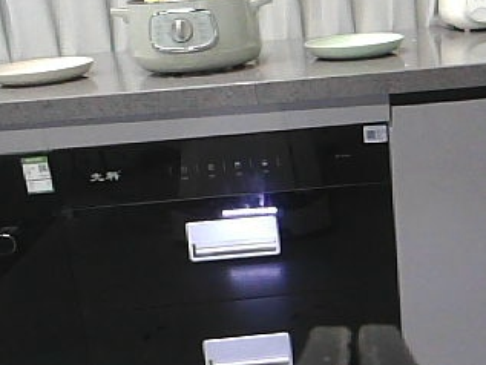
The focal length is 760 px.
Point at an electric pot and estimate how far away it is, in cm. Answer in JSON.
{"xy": [200, 32], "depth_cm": 136.1}
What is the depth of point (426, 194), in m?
1.381
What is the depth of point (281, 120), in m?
1.326
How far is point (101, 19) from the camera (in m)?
1.884
